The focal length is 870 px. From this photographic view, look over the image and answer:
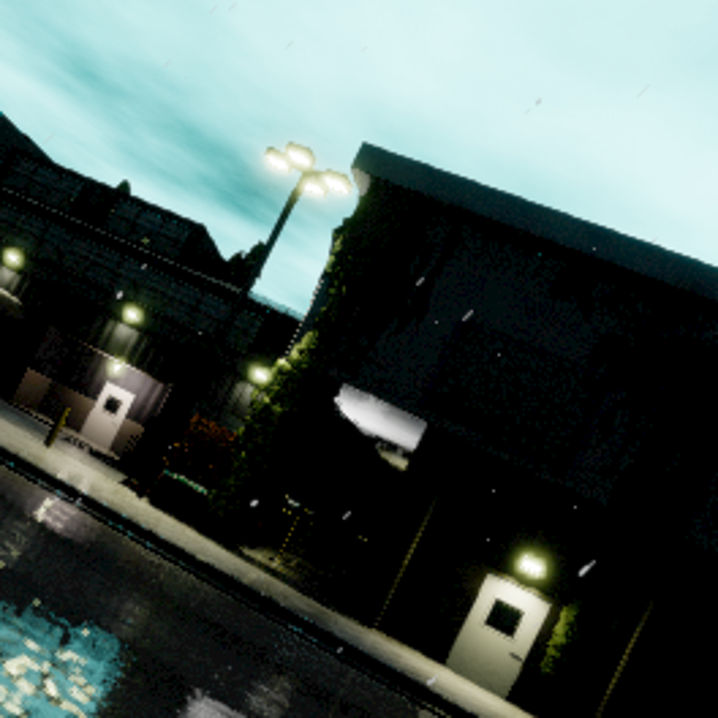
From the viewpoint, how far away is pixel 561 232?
21.1m

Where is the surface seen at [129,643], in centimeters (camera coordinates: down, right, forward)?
(321, -259, 938)

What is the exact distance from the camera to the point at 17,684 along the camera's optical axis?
6564 mm

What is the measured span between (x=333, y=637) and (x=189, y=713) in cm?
808

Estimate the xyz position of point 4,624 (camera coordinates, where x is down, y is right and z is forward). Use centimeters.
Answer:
(252, -336, 778)

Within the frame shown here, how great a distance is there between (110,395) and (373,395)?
17325 millimetres

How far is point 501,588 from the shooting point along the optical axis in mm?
20397

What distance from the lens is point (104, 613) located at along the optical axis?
10.1 m

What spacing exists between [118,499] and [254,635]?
7174 mm

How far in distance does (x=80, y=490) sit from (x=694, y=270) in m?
14.2

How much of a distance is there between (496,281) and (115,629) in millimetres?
14868

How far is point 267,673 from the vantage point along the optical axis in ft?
37.7

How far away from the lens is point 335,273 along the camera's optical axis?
22288 mm

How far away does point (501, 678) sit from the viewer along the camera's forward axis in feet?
65.3

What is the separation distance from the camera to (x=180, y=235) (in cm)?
3768

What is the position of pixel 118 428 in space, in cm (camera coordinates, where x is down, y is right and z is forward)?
(292, -993, 3463)

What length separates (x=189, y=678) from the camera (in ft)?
30.4
